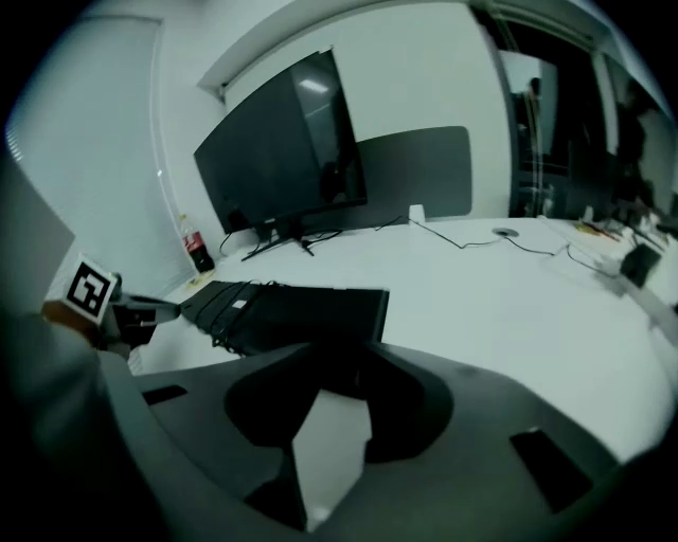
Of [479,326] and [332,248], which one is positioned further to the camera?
[332,248]

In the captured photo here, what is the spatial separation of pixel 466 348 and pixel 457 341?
1.2 centimetres

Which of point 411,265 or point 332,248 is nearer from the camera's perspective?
point 411,265

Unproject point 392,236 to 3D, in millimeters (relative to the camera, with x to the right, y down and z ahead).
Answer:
(131, -76, 399)

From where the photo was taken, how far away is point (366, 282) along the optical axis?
10.10 inches

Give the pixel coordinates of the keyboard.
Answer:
(297, 310)

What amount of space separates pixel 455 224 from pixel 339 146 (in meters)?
0.352

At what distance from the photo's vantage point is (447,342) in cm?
13.3

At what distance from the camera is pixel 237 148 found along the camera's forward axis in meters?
0.361

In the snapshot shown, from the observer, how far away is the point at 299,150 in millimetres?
324

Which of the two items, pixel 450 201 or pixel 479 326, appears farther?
pixel 450 201

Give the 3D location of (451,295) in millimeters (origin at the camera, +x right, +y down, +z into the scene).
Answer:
(142, 38, 182)

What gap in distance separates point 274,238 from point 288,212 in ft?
0.782

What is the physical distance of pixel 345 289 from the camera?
198mm

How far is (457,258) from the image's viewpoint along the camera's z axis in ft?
0.811

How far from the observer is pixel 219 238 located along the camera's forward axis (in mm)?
735

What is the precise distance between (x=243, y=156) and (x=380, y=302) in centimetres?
52.9

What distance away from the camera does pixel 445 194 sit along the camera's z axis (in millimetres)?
371
